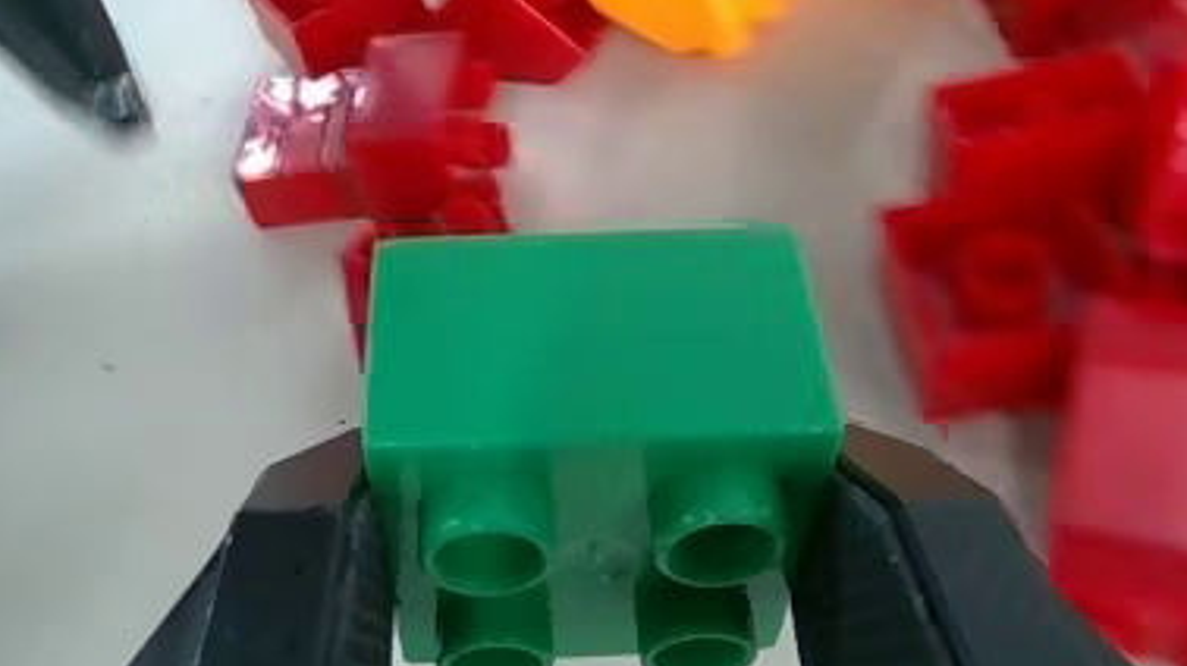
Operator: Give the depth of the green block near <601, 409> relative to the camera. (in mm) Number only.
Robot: 85
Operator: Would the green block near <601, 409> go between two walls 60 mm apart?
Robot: Yes
